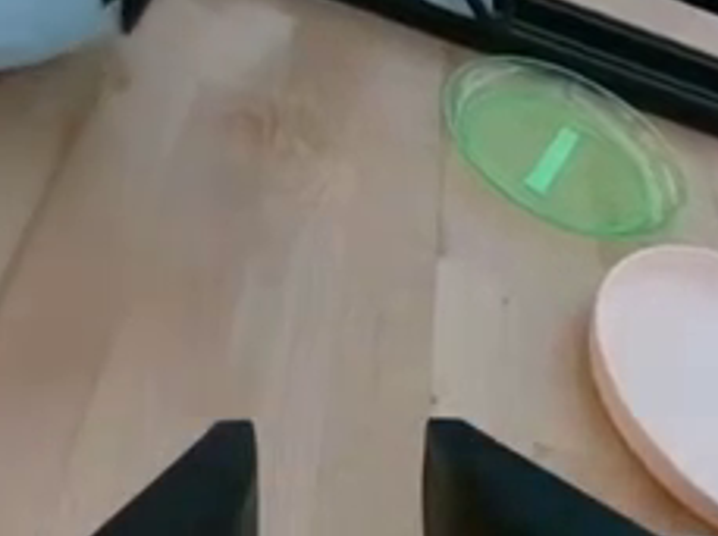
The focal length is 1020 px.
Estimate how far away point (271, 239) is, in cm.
48.1
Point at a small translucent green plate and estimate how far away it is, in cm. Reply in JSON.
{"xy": [556, 139], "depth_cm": 60.8}
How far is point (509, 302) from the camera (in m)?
0.499
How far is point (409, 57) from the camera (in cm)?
62.6
